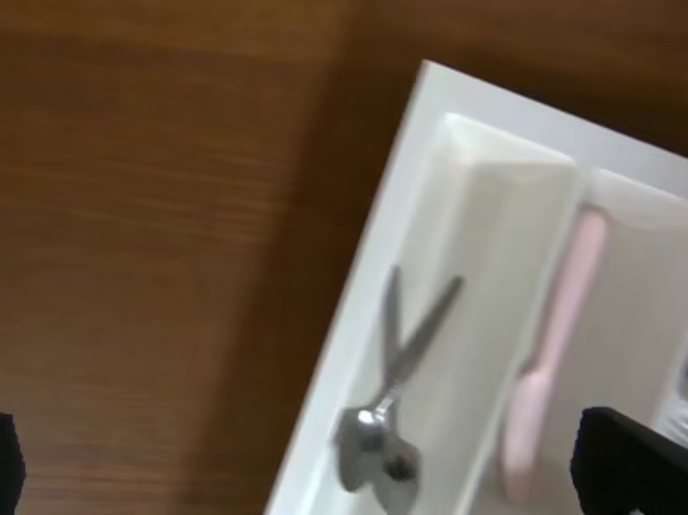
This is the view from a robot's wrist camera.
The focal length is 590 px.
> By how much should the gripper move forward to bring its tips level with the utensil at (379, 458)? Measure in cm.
Roughly 17.6 centimeters.
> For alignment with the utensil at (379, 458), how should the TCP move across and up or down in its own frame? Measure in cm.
The gripper should go 4.4 centimeters right and 19.2 centimeters down.
